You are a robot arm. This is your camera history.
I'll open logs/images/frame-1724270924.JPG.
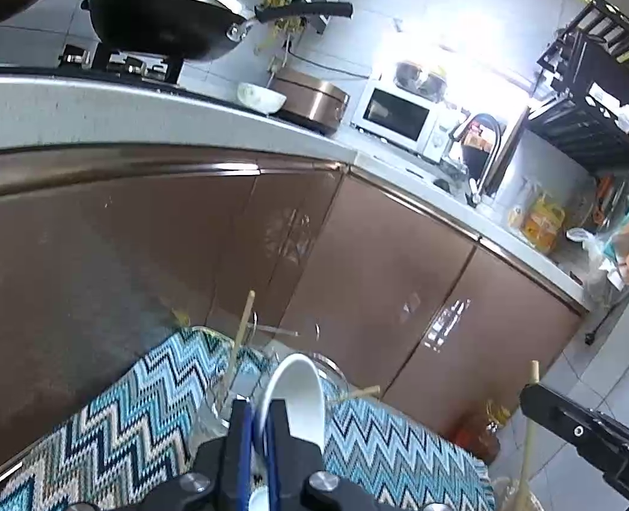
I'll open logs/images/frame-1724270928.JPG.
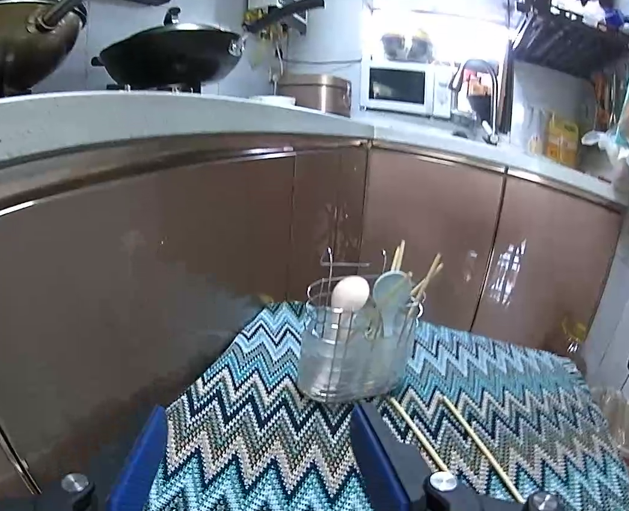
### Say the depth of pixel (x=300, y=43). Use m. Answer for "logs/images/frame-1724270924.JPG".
1.556

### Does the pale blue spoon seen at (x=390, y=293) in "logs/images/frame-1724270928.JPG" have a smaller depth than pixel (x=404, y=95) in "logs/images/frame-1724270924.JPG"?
yes

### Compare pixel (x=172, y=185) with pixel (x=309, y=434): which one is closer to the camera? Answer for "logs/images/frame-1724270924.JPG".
pixel (x=309, y=434)

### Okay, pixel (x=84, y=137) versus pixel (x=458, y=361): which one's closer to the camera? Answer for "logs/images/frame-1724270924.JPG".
pixel (x=84, y=137)

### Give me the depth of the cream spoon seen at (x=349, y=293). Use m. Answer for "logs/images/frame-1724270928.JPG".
0.415

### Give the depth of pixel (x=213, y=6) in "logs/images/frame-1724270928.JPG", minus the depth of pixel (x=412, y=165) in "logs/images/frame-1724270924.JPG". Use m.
-0.440

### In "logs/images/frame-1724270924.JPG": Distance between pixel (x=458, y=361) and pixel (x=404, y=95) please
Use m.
1.104

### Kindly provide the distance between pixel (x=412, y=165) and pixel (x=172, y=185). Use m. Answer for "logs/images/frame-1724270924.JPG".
1.372

